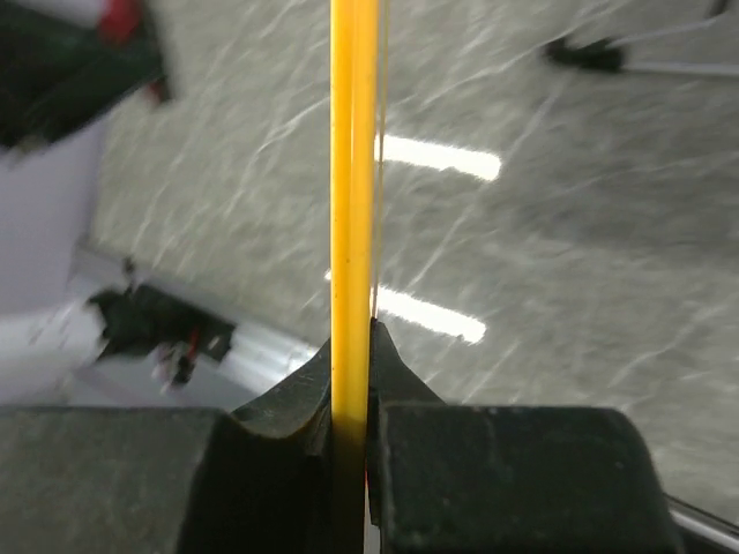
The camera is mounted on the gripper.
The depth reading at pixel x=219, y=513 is 3.4cm.
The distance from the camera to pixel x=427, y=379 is 51.2cm.
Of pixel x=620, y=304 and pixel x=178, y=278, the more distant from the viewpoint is pixel x=178, y=278.
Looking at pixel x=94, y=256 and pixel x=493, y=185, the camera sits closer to pixel x=493, y=185.
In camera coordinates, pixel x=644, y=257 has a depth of 41.1cm.
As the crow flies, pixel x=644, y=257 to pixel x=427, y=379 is 25.2cm.
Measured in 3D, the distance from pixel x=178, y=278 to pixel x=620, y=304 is 60.2cm.
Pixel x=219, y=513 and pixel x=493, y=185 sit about 47.0cm from each other.
